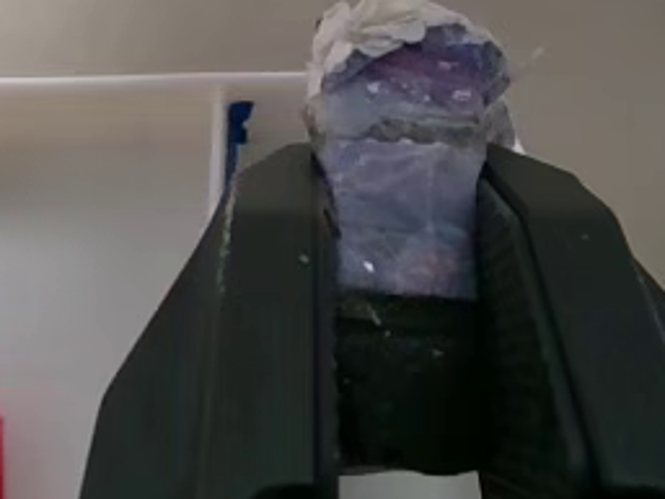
**Question:** farther from camera: the spot at <141, 161> or the purple-ended marker seen at <404, 164>?
**Answer:** The spot at <141, 161>.

**Question:** What's the distance to the spot at <353, 453> from the camera position? A rough figure will do.
**Answer:** 3in.

**Question:** Distance of the spot at <146, 391> from the lens? A rough figure will do.
**Answer:** 3in.

**Question:** Depth to the spot at <547, 213>, please. A rough figure will do.
**Answer:** 3in.

**Question:** Checking: how far is the spot at <560, 218> from my camera right now? A rough figure will do.
**Answer:** 3in.

